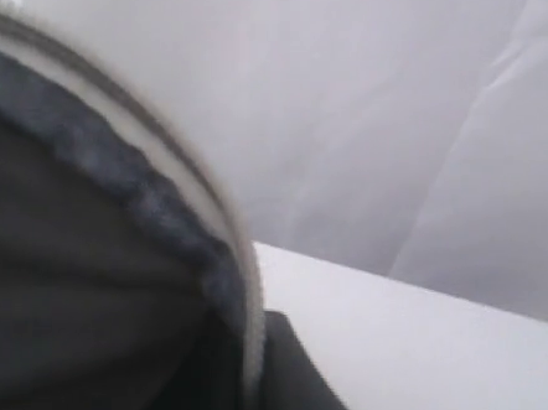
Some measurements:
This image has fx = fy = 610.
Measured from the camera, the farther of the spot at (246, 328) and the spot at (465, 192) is the spot at (465, 192).
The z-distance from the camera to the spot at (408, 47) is 306 mm.
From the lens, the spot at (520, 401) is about 292 mm away.
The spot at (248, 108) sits 347 mm from the camera.
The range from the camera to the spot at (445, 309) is 325 mm.
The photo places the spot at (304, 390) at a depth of 91 mm.
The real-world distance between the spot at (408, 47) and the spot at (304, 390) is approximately 245 mm.
